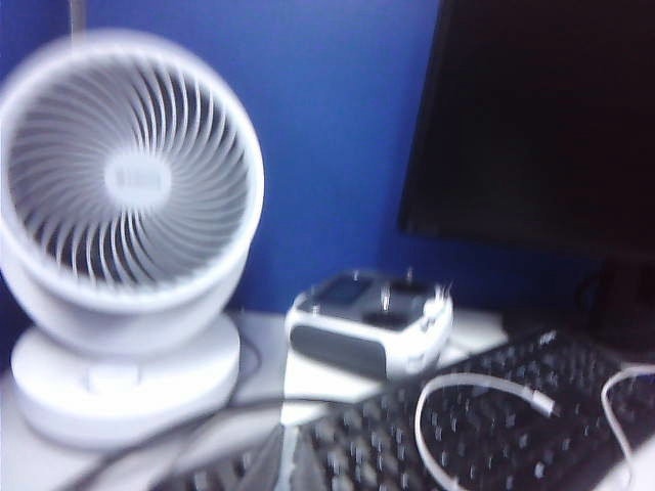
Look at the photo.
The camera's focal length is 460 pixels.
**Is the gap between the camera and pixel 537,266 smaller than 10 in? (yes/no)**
No

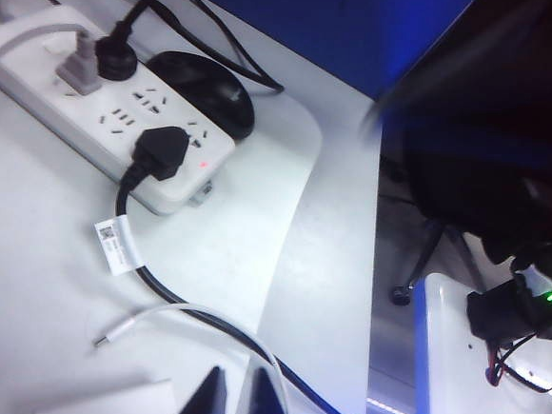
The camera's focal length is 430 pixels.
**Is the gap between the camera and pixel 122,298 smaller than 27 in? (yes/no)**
Yes

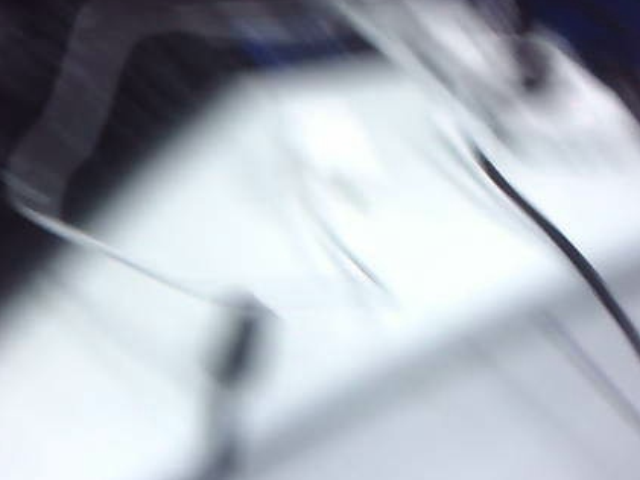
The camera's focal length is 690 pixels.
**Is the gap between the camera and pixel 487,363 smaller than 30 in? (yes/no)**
Yes

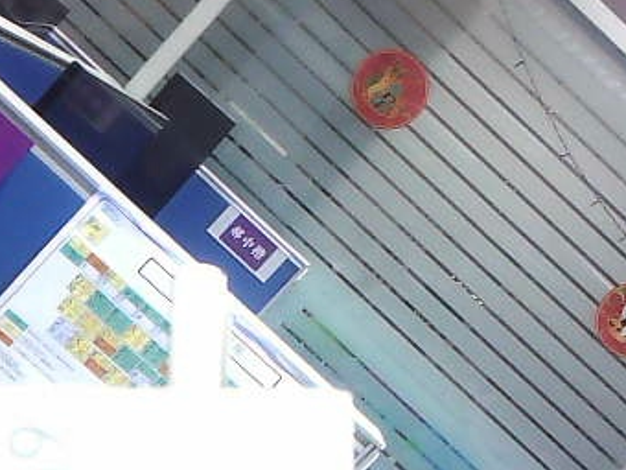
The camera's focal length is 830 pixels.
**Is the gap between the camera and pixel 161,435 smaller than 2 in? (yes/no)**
No

